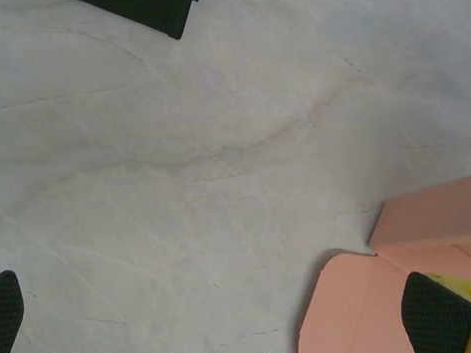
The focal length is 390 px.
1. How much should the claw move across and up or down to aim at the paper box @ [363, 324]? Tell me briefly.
Go 3.7 inches right and 5.1 inches down.
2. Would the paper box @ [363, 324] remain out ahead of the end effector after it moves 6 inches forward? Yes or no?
No
